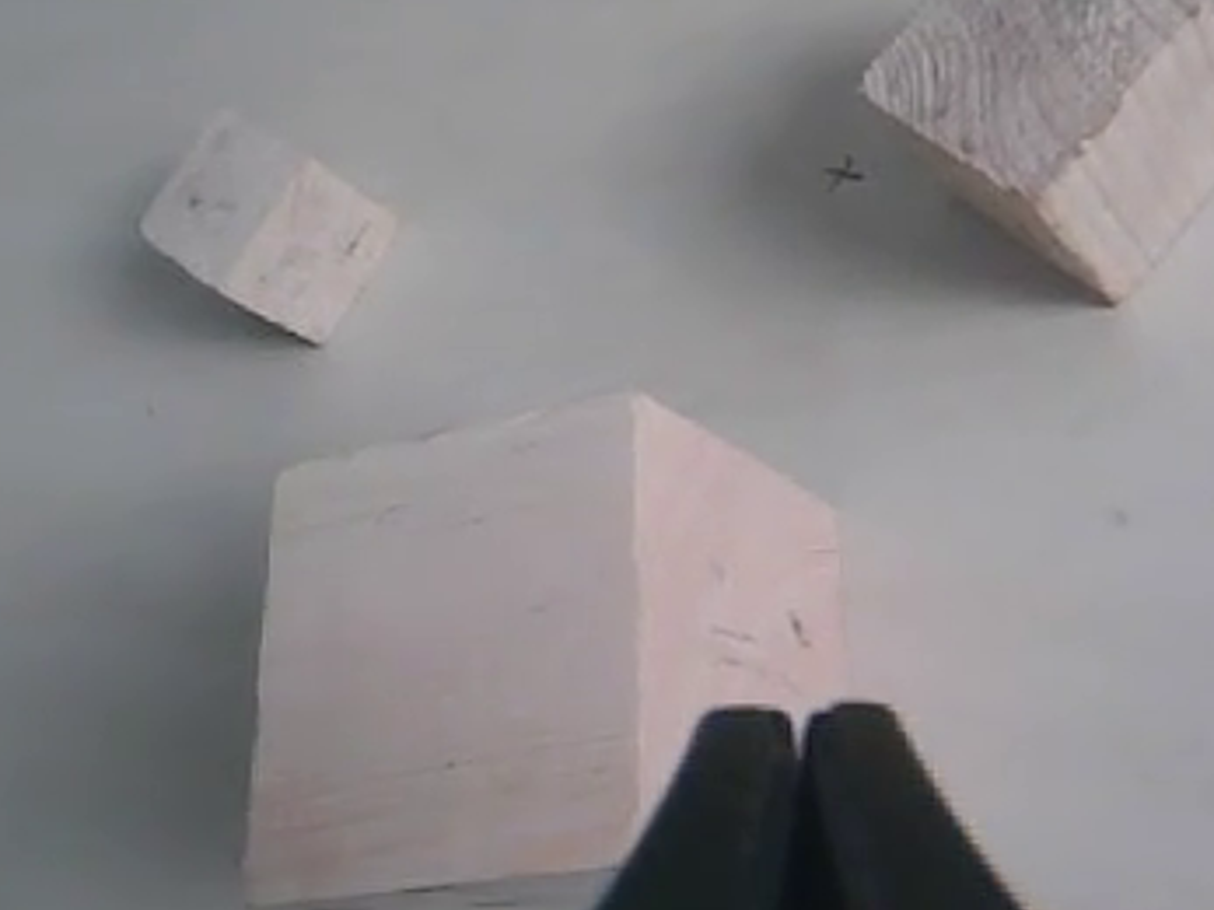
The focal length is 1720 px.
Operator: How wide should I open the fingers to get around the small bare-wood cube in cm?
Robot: 5.4 cm
